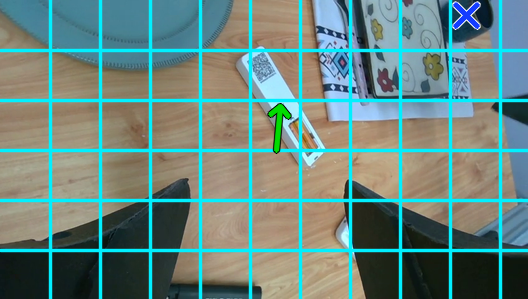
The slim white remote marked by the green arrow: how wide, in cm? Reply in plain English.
Something like 3.9 cm.

